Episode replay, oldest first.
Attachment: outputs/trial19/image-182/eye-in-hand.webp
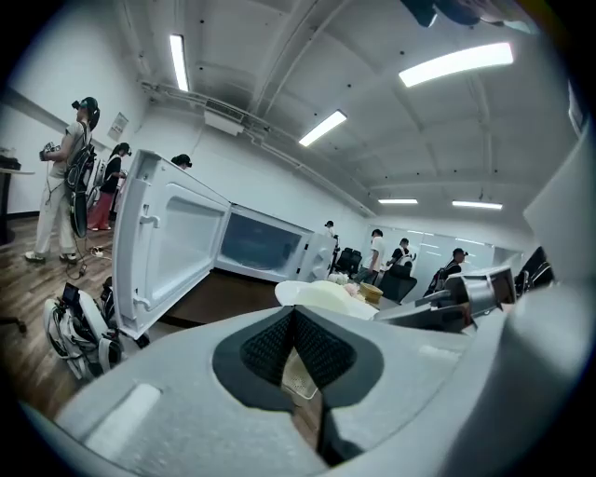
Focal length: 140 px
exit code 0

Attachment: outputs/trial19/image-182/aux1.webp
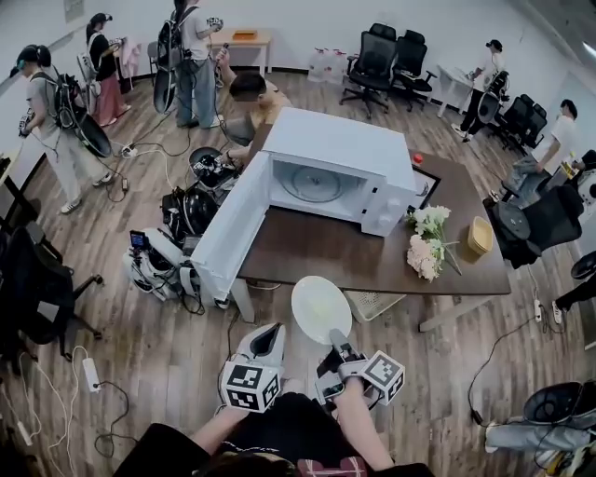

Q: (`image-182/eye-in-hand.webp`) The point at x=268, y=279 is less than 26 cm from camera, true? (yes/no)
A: No
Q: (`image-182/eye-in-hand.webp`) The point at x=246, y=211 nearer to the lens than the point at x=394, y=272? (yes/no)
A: Yes
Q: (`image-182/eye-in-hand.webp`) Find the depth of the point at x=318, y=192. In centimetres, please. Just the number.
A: 439.8
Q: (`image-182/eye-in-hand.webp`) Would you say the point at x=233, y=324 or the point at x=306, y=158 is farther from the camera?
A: point at x=306, y=158
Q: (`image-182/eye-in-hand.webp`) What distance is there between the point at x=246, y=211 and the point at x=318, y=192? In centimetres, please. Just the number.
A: 423.9
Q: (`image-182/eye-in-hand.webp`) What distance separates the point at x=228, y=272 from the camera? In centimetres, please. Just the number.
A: 49.3
